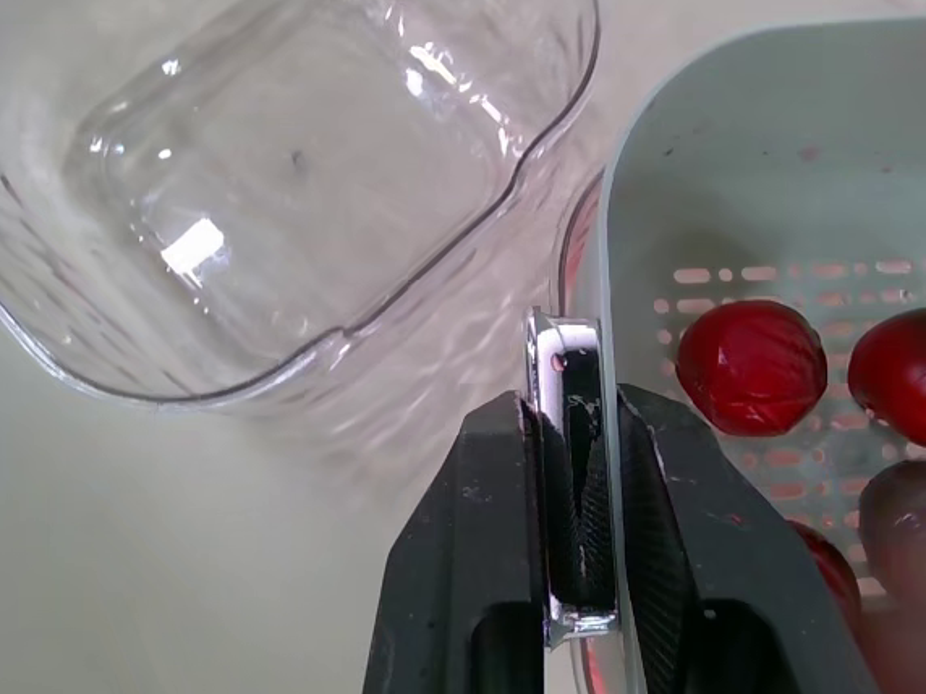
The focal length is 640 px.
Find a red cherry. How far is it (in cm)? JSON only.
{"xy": [750, 356], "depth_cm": 13.2}
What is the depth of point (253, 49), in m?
0.220
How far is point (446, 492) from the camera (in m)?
0.070
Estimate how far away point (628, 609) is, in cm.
7.5
